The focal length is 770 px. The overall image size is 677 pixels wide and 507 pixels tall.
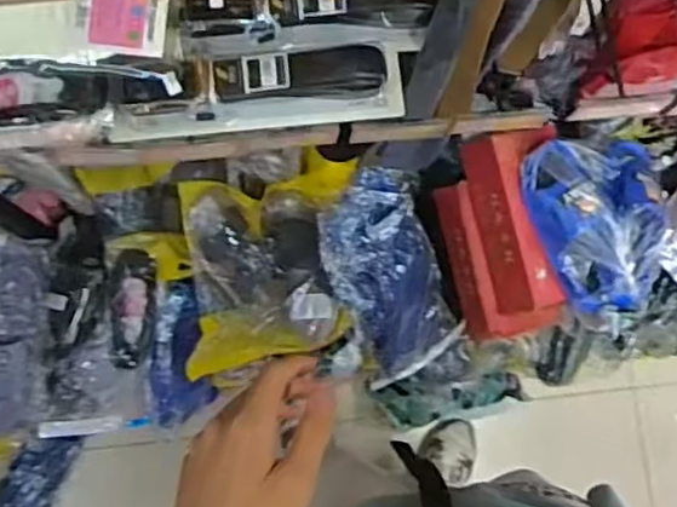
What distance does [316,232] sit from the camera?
4.098 feet

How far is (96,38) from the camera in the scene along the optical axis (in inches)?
28.34

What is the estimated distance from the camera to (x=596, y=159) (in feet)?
3.824

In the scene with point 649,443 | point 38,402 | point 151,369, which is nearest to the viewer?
point 38,402

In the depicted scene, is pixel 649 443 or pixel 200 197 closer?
pixel 200 197

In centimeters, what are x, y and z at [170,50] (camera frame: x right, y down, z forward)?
(-16.1, -19.5, 72.7)

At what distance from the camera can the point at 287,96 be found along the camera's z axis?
0.749 metres

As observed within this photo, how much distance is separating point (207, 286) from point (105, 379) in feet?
0.828

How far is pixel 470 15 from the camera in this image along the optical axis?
729 millimetres

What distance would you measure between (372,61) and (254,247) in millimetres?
511

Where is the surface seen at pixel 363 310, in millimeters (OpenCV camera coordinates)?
(42, 95, 1291)

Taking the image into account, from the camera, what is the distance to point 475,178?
1195mm

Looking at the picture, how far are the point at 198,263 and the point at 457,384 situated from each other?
0.552 m

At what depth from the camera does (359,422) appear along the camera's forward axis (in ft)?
5.388

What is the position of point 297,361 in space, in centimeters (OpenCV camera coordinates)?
(-2.6, 6.7, 48.2)

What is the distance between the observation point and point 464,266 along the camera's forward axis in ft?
4.264

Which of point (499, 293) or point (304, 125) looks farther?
point (499, 293)

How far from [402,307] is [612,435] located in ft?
2.361

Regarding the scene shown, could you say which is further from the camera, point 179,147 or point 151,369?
point 151,369

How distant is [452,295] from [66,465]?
0.837 m

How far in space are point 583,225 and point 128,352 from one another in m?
0.768

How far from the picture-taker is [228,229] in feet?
3.952

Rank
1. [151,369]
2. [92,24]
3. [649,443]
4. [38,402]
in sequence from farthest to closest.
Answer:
[649,443]
[151,369]
[38,402]
[92,24]
